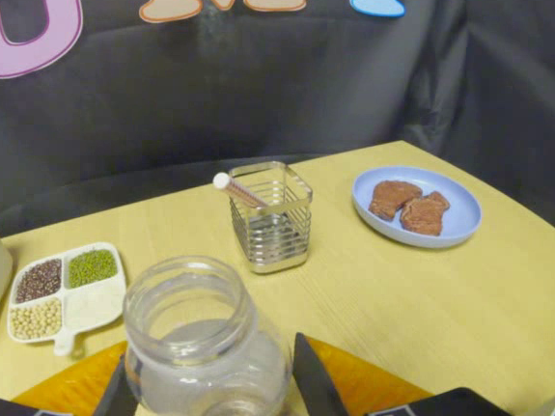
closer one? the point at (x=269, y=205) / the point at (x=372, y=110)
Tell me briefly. Should be the point at (x=269, y=205).
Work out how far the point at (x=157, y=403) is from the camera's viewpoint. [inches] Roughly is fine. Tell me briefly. Roughly 4 inches from the viewpoint.
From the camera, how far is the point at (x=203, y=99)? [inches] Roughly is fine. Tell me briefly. 22 inches or so.
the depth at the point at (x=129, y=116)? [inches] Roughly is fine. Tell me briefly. Estimated at 21 inches.
